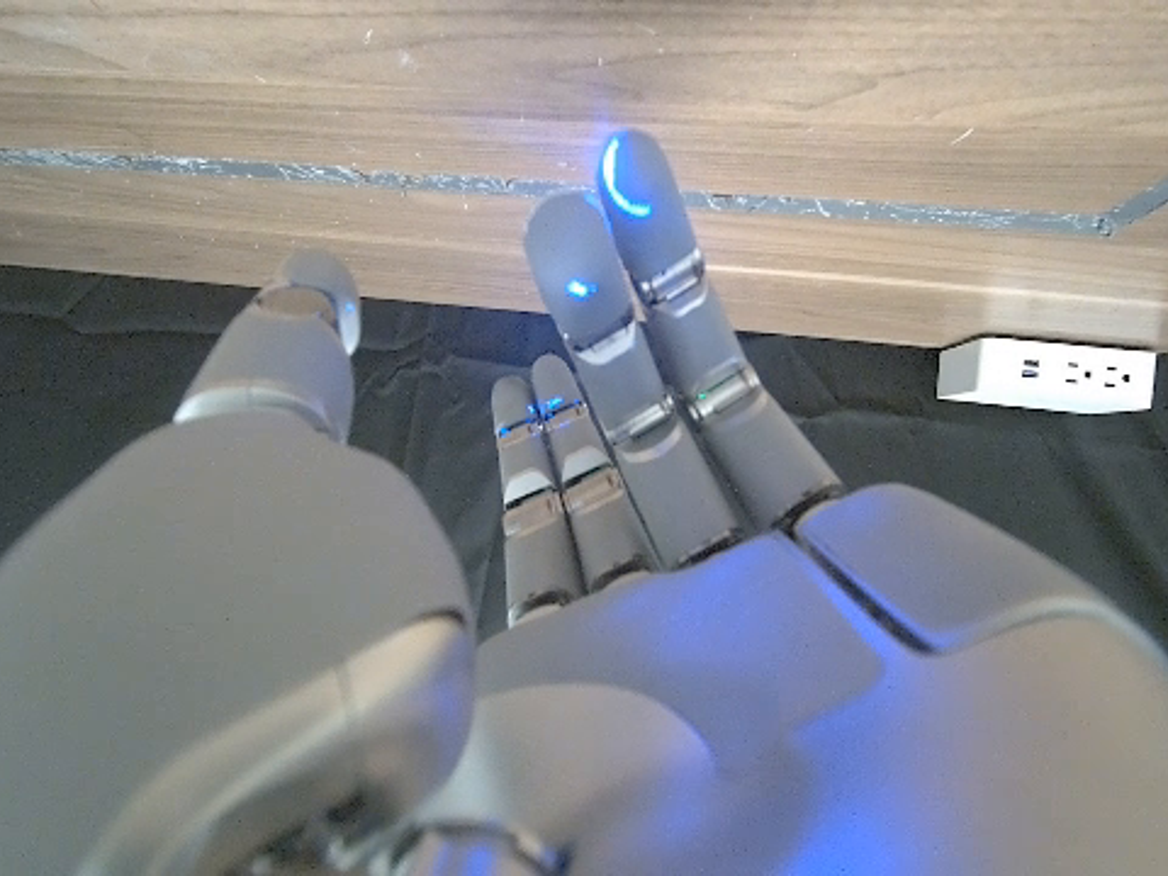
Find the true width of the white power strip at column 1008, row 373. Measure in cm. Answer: Around 5 cm.
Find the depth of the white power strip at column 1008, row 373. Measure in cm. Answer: Around 45 cm.
